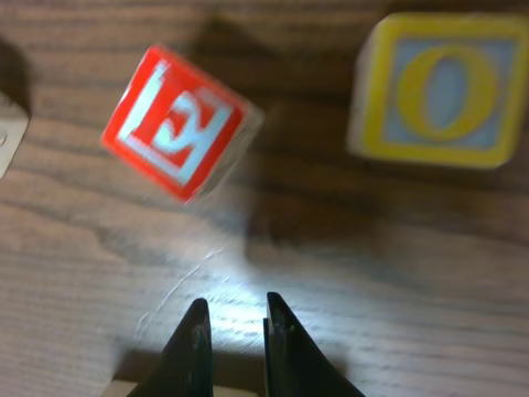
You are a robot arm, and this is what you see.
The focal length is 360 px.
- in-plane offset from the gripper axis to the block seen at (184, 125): Left: 1 cm, up: 5 cm.
